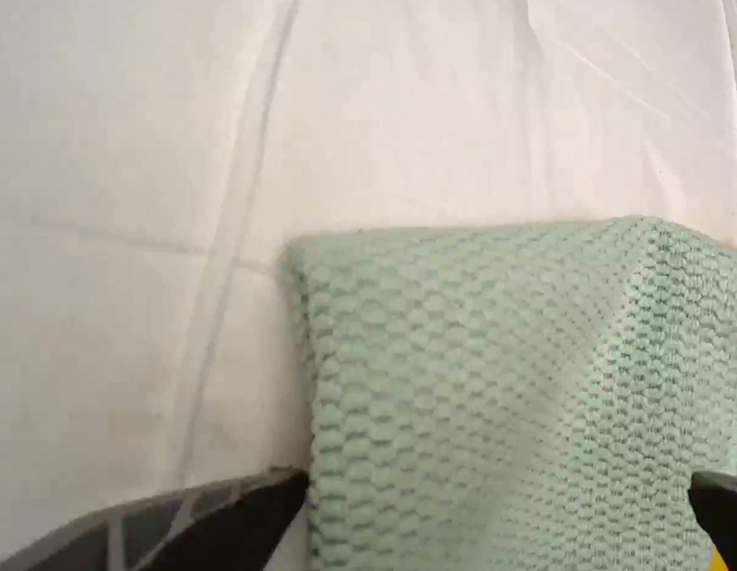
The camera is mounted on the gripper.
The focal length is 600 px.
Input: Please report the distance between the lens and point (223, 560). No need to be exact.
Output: 9 cm
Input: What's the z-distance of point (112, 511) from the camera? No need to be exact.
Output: 9 cm
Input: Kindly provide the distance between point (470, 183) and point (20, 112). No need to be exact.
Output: 11 cm
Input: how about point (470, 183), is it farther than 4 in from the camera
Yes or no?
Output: yes
